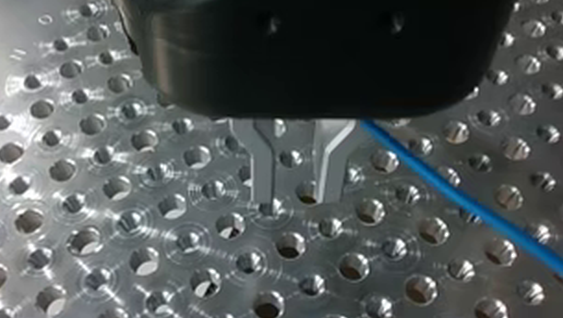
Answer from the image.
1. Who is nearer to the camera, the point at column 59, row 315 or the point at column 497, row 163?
The point at column 59, row 315
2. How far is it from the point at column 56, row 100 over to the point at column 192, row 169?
60 millimeters
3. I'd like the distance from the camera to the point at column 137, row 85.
207 millimeters
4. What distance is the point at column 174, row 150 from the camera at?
192 millimeters
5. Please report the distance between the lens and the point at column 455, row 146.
196 millimeters
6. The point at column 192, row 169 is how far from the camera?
189 millimeters
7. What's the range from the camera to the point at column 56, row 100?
203 millimeters
